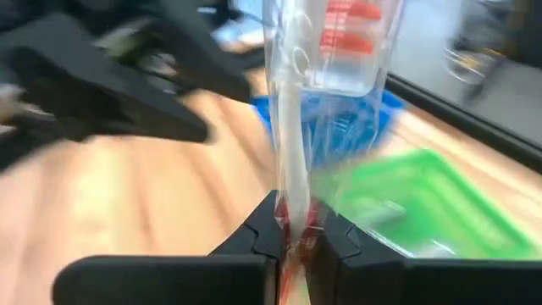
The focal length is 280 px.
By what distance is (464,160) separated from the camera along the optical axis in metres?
0.313

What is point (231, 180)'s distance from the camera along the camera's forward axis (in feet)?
1.126

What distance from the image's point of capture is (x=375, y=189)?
0.261 m

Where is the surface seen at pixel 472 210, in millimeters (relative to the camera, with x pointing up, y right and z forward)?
(-46, 165, 219)

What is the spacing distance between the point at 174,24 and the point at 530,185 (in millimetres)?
357

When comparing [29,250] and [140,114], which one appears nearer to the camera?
[140,114]

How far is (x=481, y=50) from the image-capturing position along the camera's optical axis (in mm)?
2022

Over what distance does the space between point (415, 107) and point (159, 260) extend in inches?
17.01

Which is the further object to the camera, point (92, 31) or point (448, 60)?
point (448, 60)

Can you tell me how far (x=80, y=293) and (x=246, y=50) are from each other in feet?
2.016

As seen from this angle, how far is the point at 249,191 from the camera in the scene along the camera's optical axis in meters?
0.326

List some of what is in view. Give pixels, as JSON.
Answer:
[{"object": "packaged toothbrush", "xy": [292, 127]}]

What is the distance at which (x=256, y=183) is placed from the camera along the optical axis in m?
0.332

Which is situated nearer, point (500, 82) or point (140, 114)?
point (140, 114)

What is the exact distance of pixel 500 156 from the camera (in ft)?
1.015

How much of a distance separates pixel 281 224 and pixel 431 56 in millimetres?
2555

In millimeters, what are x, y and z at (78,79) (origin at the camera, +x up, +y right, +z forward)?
(30, -77, 110)

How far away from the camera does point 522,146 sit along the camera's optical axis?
0.295 metres
